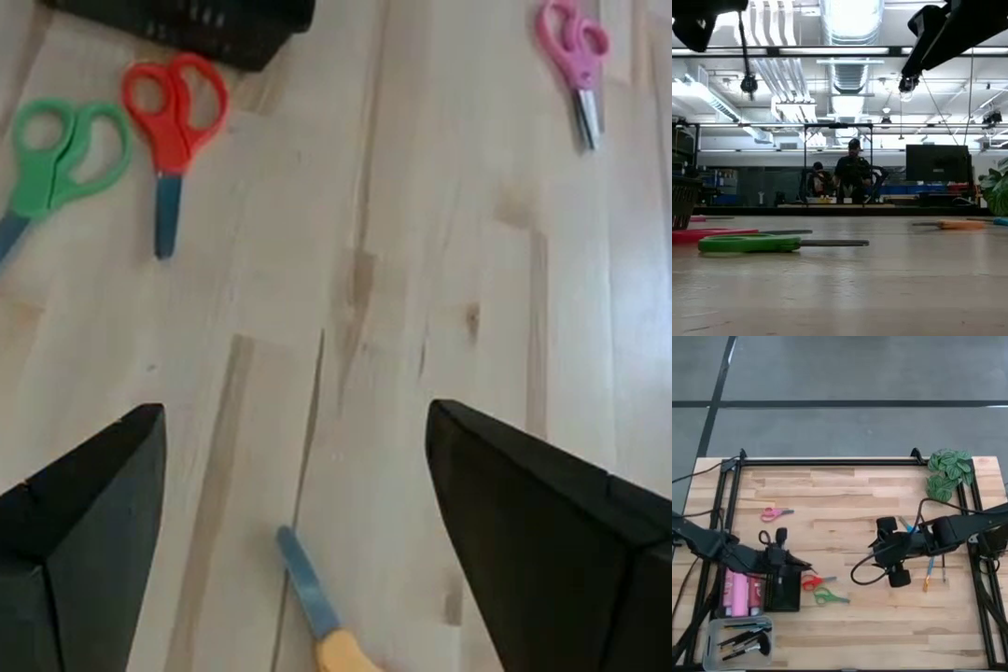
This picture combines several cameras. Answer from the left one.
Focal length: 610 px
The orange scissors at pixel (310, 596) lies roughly 17.9 cm from the fingertips.
